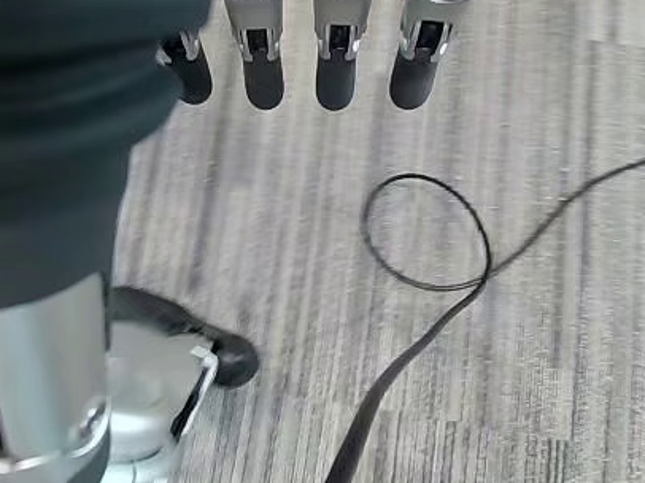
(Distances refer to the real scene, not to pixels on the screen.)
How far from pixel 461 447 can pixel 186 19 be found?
1.863 feet

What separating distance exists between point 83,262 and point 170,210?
50.4cm

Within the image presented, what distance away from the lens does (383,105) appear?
578 mm

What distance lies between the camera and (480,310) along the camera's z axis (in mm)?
560

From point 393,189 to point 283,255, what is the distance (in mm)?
144

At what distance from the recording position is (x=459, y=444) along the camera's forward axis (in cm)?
55.0

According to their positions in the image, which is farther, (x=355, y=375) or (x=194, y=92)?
(x=355, y=375)

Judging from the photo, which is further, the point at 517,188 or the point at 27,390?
the point at 517,188

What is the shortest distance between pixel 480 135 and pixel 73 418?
0.57 metres

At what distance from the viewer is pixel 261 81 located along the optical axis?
17.1 centimetres

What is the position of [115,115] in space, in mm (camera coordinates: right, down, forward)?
(-25, -15, 58)

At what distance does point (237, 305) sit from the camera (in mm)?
552

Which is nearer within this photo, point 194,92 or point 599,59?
point 194,92

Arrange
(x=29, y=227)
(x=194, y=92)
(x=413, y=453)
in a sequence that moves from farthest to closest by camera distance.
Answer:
(x=413, y=453)
(x=194, y=92)
(x=29, y=227)

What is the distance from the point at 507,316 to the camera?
0.56 m

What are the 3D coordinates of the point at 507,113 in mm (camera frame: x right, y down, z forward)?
(211, -148, 583)

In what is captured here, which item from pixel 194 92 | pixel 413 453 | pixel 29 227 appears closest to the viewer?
pixel 29 227

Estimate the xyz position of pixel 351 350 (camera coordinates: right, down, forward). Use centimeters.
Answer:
(3.1, 11.6, 55.0)

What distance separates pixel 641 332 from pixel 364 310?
0.978ft

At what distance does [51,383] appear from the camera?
71mm

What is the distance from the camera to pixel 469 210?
0.57 m

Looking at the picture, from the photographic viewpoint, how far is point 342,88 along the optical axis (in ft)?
0.63

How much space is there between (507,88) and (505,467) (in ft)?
1.36
